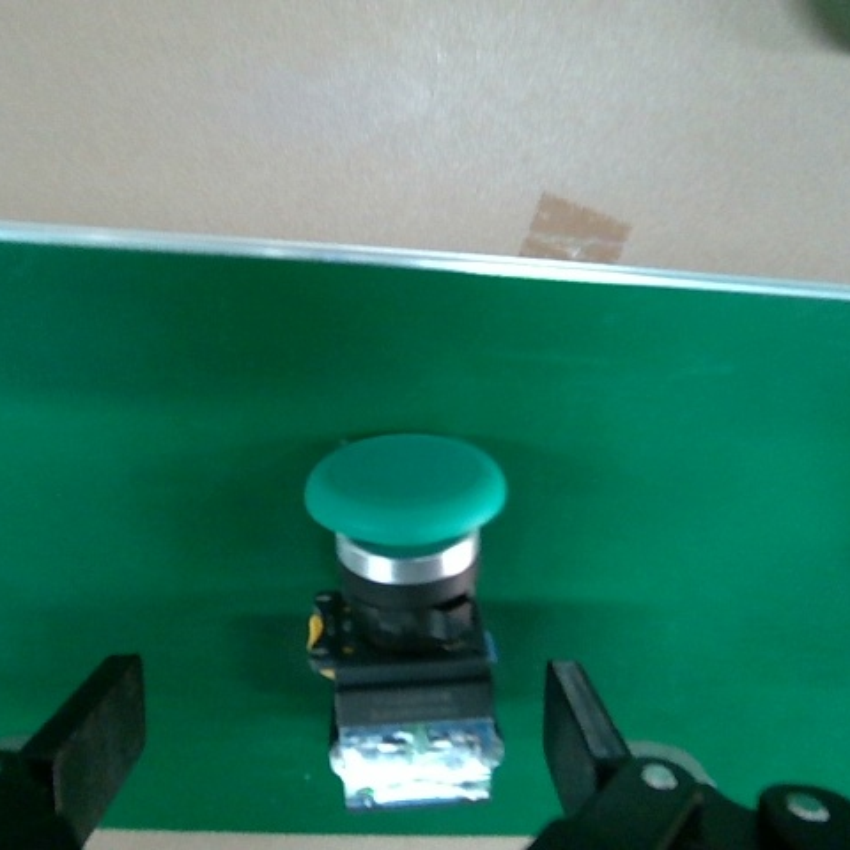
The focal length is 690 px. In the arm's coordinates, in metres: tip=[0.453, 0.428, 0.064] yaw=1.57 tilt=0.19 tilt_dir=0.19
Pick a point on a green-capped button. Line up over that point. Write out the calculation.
Green-capped button: pixel (402, 622)
Where the gripper would land: (350, 677)
Offset right in the image ≈ 0.012 m
Offset up in the image ≈ 0.026 m
Image right, in the arm's axes = (cos(yaw), sin(yaw)) = (cos(1.57), sin(1.57)) = (0.001, 1.000)
Image up, in the arm's axes = (-sin(yaw), cos(yaw)) = (-1.000, 0.001)
Move = offset right × image right + offset up × image up = 0.012 × (0.001, 1.000) + 0.026 × (-1.000, 0.001) = (-0.026, 0.012) m
Target = tip + move = (0.453, 0.428) + (-0.026, 0.012) = (0.427, 0.440) m
Length of the move = √((-0.026)² + 0.012²) = 0.029 m
Lined up before the move (within 0.02 m)? 0.029 ≥ 0.02, so no
